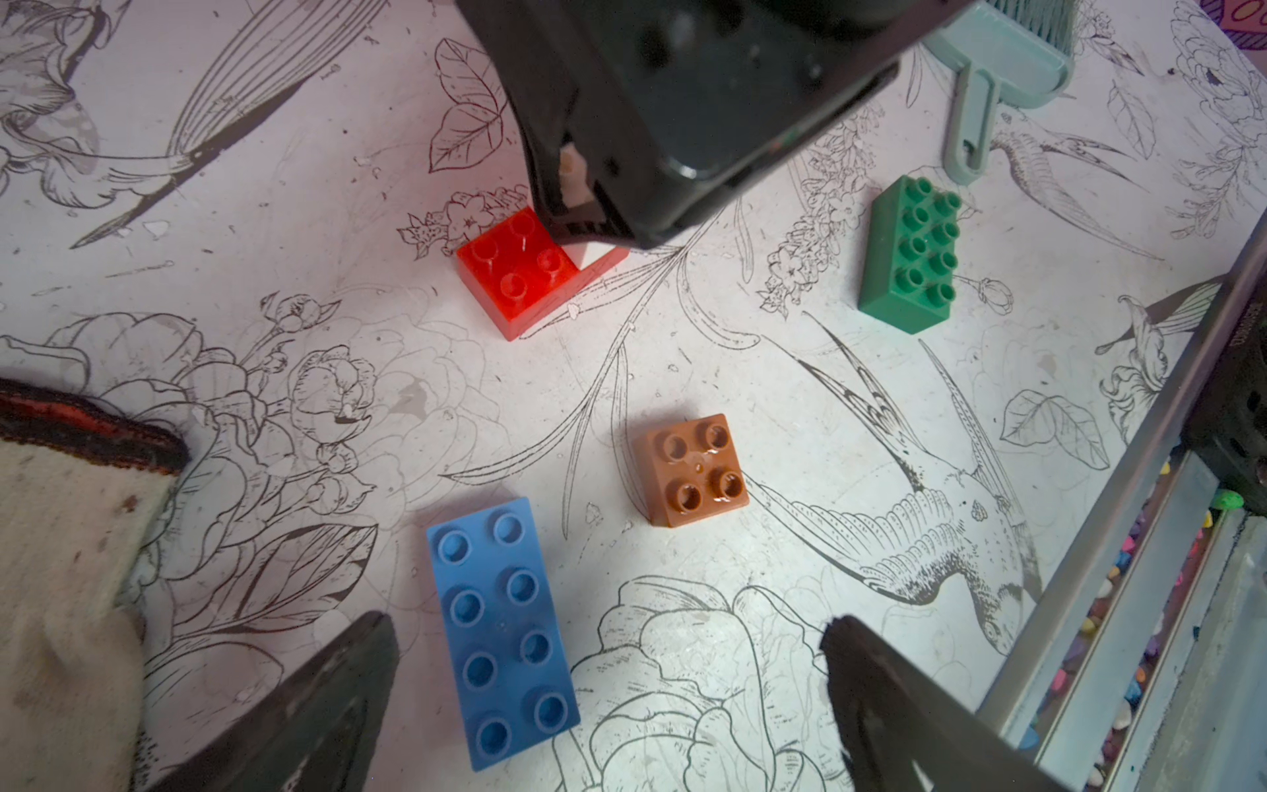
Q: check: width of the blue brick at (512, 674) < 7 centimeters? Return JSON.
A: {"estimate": true}
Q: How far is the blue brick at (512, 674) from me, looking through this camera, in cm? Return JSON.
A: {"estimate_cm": 13.2}
